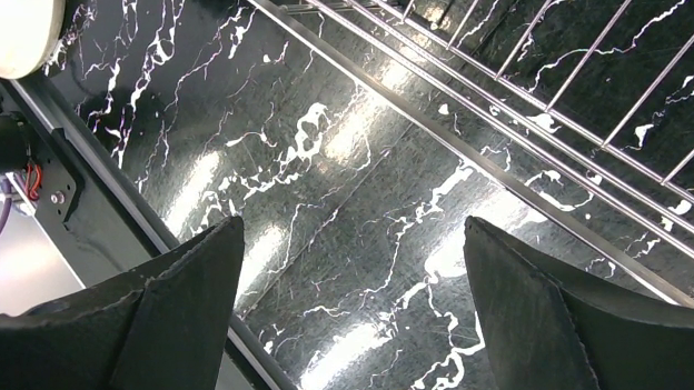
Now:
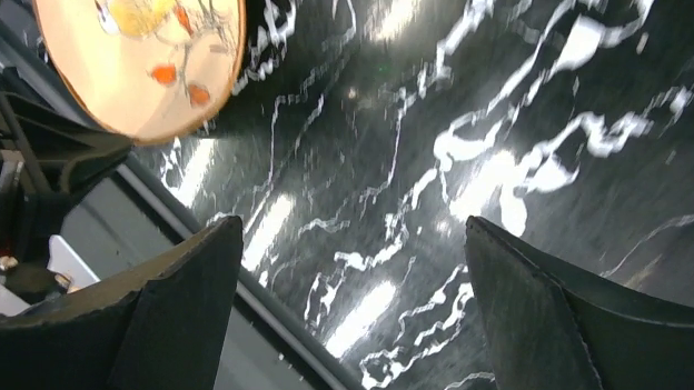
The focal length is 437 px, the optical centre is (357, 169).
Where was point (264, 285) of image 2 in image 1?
[268, 352]
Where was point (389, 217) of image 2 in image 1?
[383, 313]
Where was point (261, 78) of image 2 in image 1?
[287, 182]
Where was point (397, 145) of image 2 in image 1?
[395, 257]
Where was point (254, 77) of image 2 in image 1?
[280, 181]
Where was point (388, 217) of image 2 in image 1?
[382, 313]
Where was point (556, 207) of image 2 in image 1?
hidden
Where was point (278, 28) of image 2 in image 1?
[305, 149]
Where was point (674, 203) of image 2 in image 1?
hidden
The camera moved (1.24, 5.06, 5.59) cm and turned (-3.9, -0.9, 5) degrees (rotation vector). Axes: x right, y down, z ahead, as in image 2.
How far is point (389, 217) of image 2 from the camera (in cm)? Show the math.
Same point in image 1: (383, 313)
Lens distortion: small
With the camera's turn undone = (383, 313) rotated by (3.9, 0.9, -5) degrees = (400, 278)
Parallax in y = 278 - 217 = 61 px
Pixels from centre = 278 - 169 = 109 px
Depth = (focal length * move down - pixels from centre * move ahead) / parallax = (437 * 5.06 - 109 * 5.59) / 61 = (2211.22 - 609.31) / 61 = 1601.91 / 61 = 26.3 cm
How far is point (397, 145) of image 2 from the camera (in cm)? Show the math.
Same point in image 1: (395, 257)
Lens distortion: small
With the camera's turn undone = (395, 257) rotated by (3.9, 0.9, -5) degrees = (408, 223)
Parallax in y = 223 - 145 = 78 px
Pixels from centre = 223 - 169 = 54 px
Depth = (focal length * move down - pixels from centre * move ahead) / parallax = (437 * 5.06 - 54 * 5.59) / 78 = (2211.22 - 301.86) / 78 = 1909.36 / 78 = 24.5 cm
